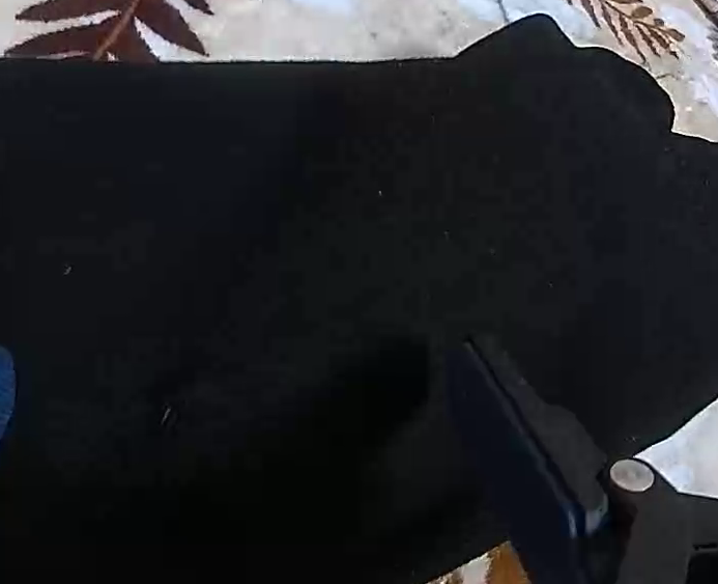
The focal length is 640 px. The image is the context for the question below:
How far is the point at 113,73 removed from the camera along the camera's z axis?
13.6cm

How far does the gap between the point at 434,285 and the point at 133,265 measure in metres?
0.071

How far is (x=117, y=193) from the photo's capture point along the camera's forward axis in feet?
0.429

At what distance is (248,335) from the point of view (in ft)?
0.445

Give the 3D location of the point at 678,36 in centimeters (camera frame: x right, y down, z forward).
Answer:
(23.3, -16.2, 38.5)

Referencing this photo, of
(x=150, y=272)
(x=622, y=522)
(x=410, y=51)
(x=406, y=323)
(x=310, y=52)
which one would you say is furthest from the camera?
(x=410, y=51)

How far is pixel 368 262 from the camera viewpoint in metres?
0.151

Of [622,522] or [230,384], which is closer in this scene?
[622,522]

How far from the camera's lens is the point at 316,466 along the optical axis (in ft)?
0.443

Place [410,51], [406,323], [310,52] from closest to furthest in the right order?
[406,323], [310,52], [410,51]

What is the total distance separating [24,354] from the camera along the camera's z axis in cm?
11.4

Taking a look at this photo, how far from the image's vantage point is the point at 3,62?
0.124 m

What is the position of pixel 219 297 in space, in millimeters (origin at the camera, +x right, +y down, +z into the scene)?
(-30, 1, 135)

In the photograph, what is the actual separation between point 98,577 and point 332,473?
2.10 inches

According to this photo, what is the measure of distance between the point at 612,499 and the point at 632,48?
325mm

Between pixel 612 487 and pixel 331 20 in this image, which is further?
pixel 331 20

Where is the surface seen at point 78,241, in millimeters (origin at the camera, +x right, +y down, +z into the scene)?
(-58, -10, 124)

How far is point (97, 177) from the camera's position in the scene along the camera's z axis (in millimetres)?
129

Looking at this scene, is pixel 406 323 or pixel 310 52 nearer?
pixel 406 323

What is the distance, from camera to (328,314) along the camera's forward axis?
0.144m

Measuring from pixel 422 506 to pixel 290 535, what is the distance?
0.030m

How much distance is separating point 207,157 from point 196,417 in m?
0.059

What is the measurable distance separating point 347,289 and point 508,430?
6.0 centimetres
